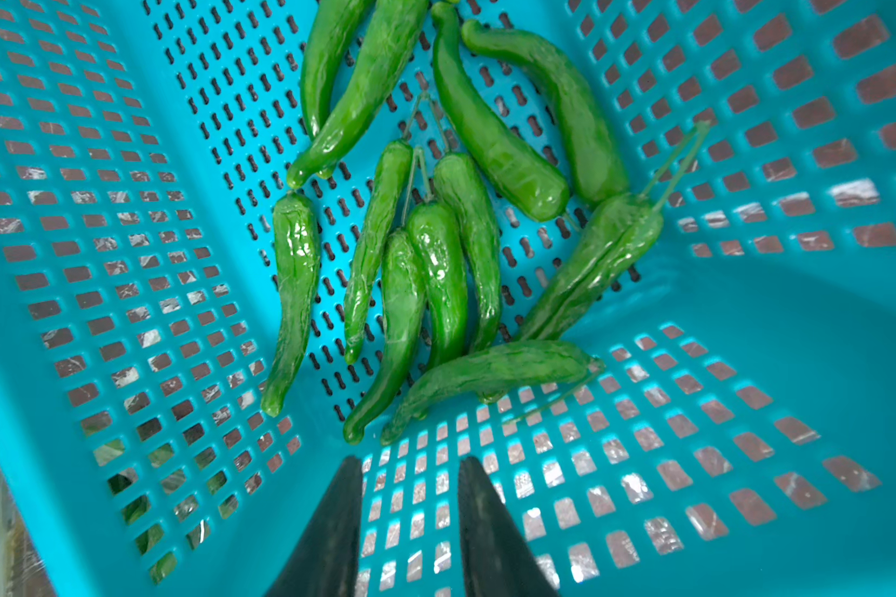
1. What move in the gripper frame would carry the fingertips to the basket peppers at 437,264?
0.011 m right, then 0.021 m up, then 0.075 m forward
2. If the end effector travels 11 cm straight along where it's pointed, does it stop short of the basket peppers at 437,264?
no
